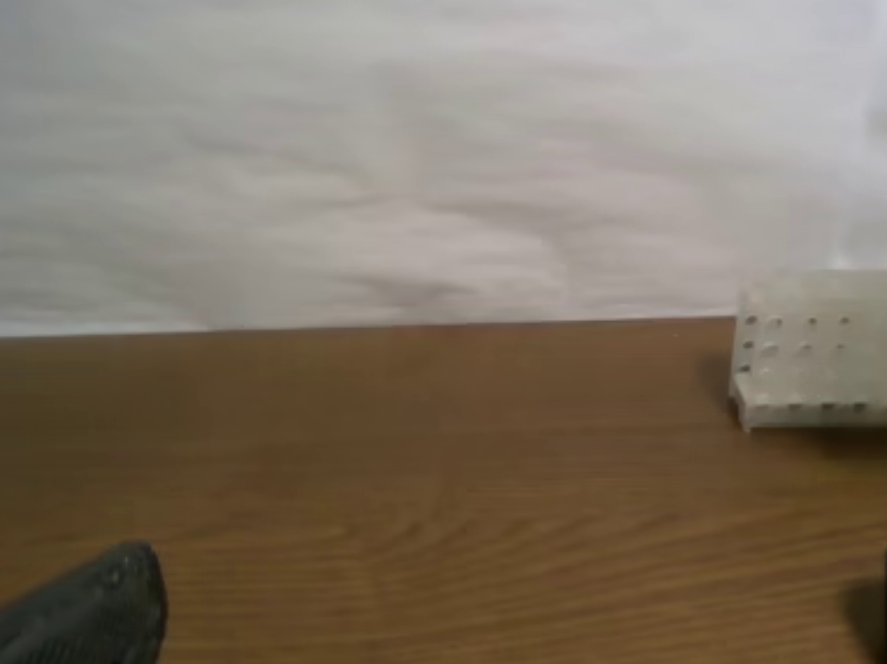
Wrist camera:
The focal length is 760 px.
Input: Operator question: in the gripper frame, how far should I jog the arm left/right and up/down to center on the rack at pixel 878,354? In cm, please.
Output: 20.5cm right / 16.6cm down.
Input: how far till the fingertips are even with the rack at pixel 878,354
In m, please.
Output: 0.363m.
